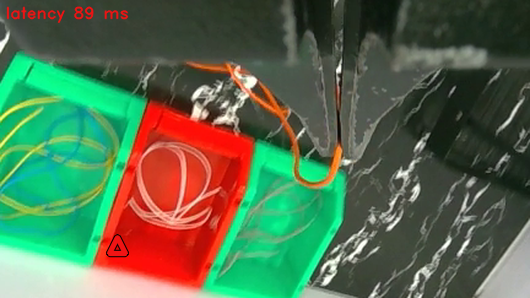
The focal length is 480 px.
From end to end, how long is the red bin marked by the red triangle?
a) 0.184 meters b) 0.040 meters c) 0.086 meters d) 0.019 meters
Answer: a
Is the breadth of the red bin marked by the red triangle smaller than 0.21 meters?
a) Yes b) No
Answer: a
